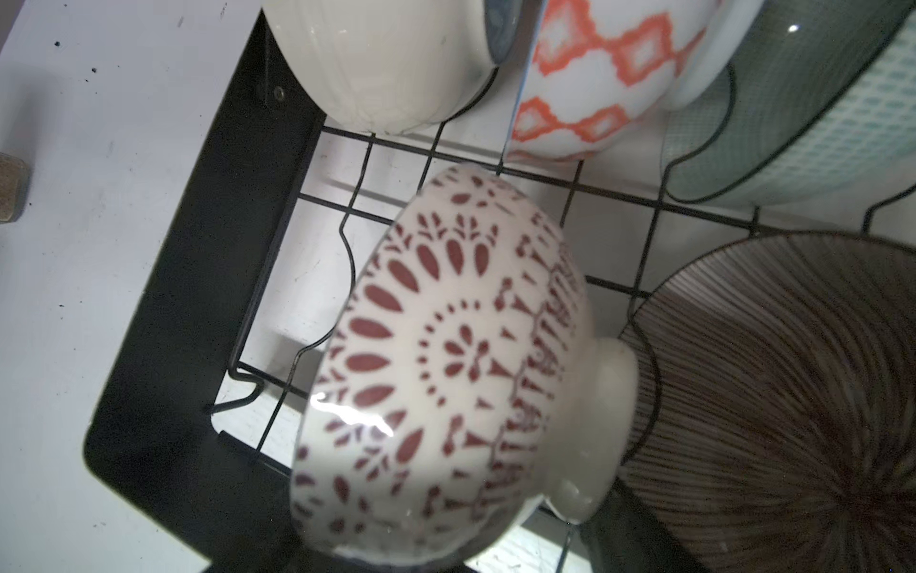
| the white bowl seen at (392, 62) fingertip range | 0.117 m |
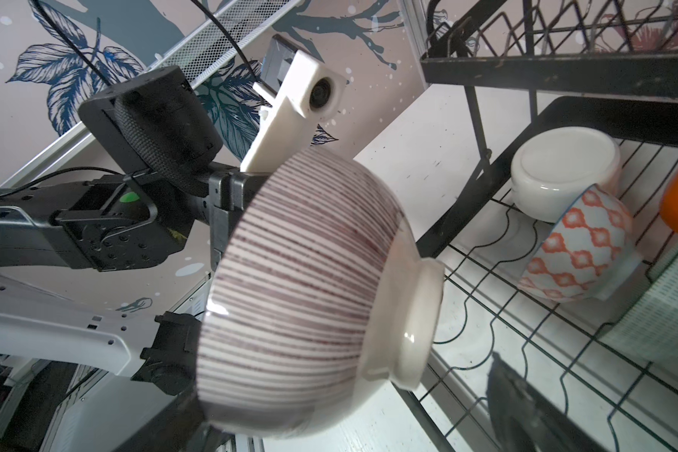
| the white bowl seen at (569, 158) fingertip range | 0.333 m |
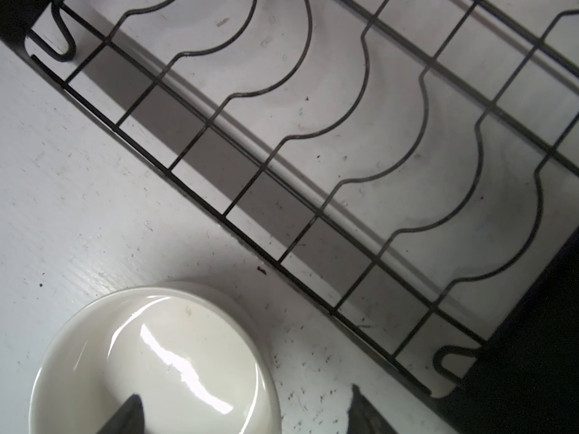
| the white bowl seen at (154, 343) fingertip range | 0.091 m |
